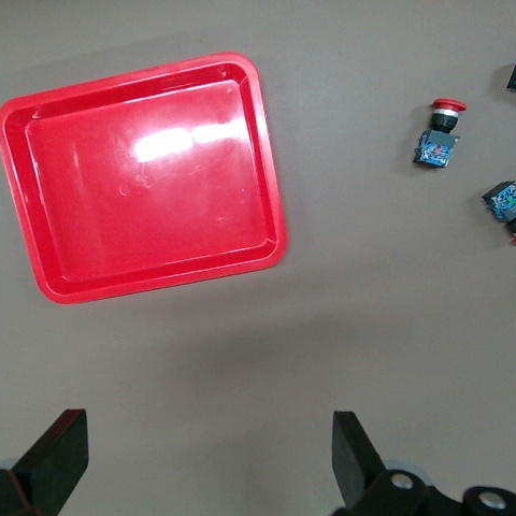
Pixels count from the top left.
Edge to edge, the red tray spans 0.334 metres.
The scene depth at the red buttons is 0.496 metres.
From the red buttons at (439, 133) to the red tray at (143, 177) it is 0.369 metres.
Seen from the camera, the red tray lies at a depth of 0.542 metres.
